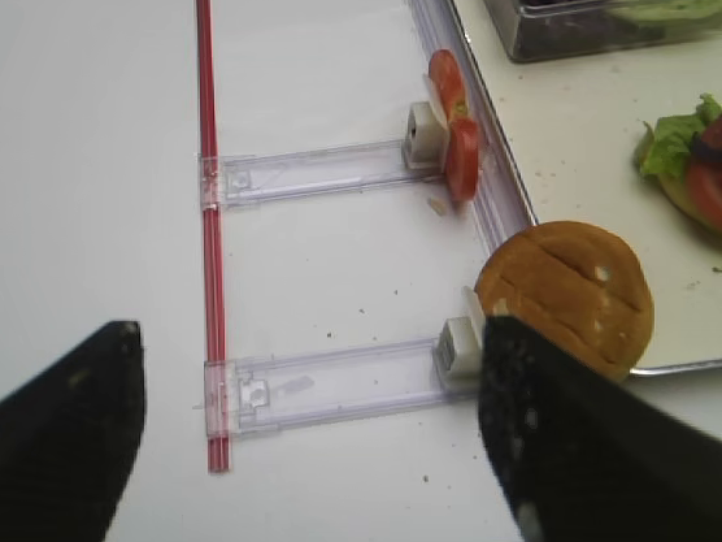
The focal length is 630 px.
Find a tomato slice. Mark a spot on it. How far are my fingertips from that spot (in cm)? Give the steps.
Where the fingertips would meet: pixel (313, 362), depth ≈ 12.1 cm
Tomato slice: pixel (464, 148), depth ≈ 34.5 cm
Forward = object depth − fingertip depth = 34.5 − 12.1 = 22.4 cm
Right of the fingertips ≈ 8.4 cm
Down from the fingertips ≈ -6.4 cm
Total distance = √(forward² + right² + down²) = √(22.4² + 8.4² + (-6.4)²) = 24.8 cm
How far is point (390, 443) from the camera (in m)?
0.315
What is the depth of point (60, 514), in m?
0.085
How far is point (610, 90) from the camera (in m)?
0.432
